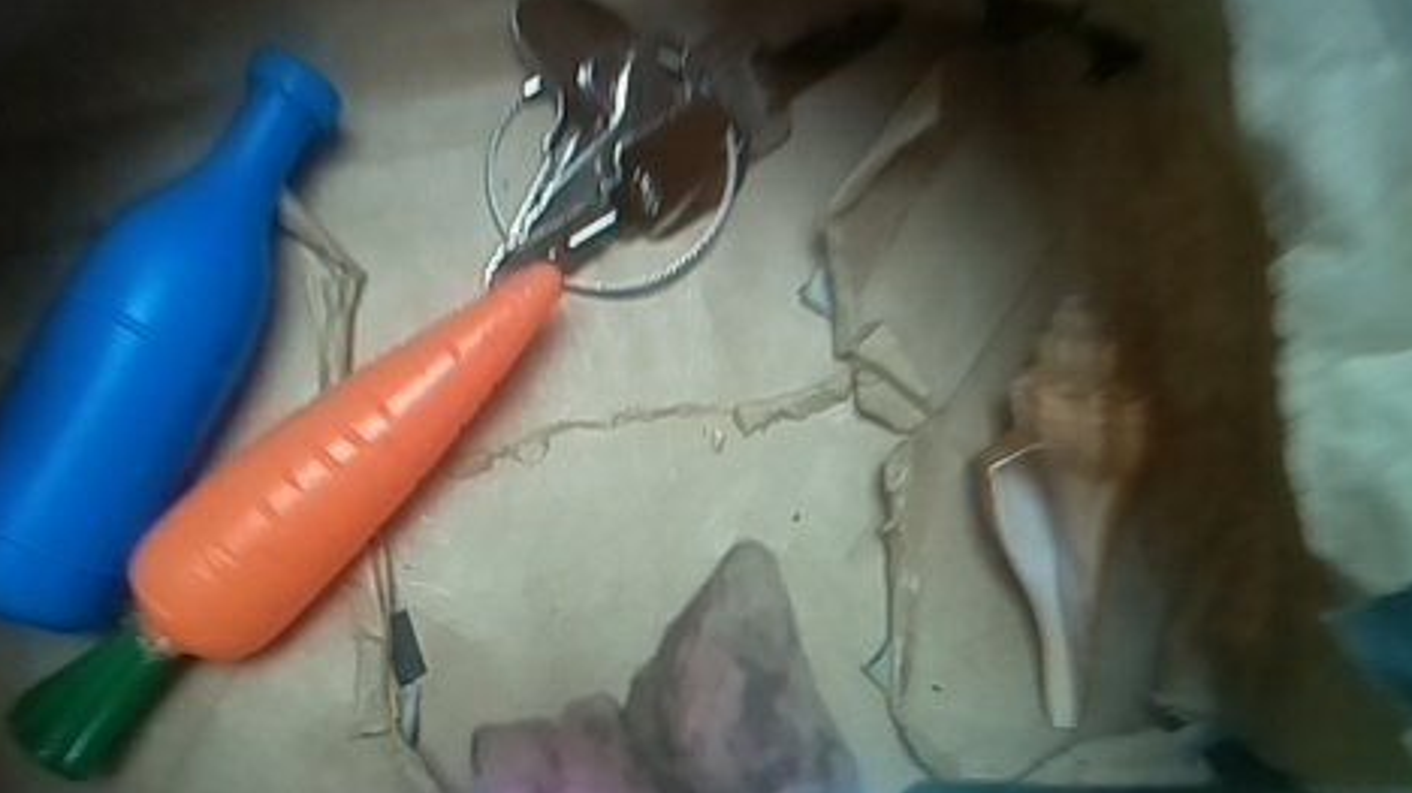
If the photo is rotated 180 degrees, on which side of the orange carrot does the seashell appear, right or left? left
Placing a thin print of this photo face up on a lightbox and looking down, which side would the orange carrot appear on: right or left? left
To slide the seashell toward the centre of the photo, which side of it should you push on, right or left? right
